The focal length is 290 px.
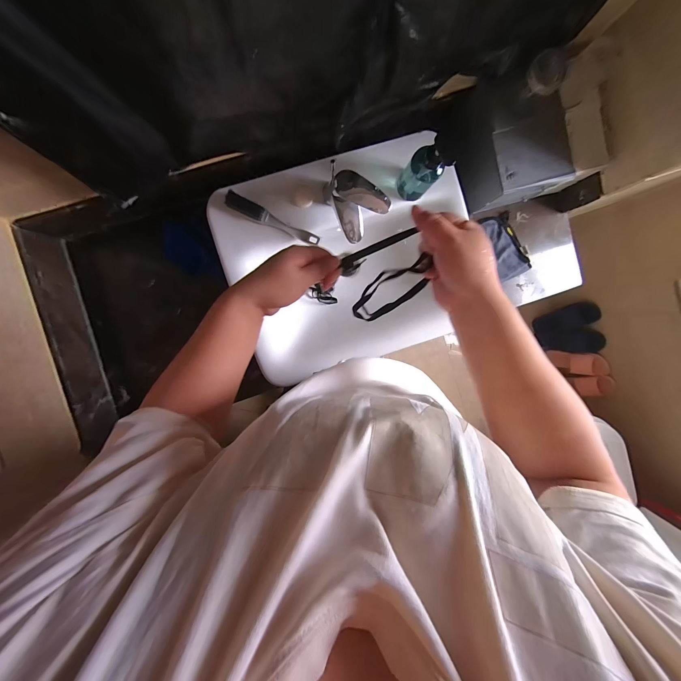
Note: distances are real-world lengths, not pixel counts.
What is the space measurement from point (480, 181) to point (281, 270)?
615mm

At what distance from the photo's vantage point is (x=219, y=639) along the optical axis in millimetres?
131

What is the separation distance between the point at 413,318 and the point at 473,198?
35.1 cm

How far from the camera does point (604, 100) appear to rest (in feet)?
1.943

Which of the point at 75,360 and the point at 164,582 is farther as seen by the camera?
the point at 75,360

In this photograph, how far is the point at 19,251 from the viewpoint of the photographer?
0.566 metres

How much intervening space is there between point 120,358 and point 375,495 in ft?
2.493

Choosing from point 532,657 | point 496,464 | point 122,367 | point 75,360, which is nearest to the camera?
point 532,657

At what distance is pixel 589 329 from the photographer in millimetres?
1378

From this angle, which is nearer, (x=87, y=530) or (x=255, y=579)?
(x=255, y=579)

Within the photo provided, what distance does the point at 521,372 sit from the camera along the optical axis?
0.971ft

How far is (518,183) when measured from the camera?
0.604 meters

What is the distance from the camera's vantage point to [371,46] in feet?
1.241

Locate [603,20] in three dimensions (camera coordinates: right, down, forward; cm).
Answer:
(53.9, -65.4, 58.6)

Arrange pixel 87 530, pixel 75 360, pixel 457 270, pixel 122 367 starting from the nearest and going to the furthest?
pixel 87 530, pixel 457 270, pixel 75 360, pixel 122 367

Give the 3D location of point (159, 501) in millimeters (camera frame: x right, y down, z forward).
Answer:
(-126, 112, 199)

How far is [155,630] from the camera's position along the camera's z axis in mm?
132

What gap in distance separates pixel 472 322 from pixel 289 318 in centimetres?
42.8

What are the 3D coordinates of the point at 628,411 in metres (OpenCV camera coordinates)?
(1.350, 0.332, 1.344)

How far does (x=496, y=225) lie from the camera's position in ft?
2.453

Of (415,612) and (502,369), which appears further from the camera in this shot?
(502,369)

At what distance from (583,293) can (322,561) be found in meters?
1.695

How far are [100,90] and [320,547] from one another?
524mm
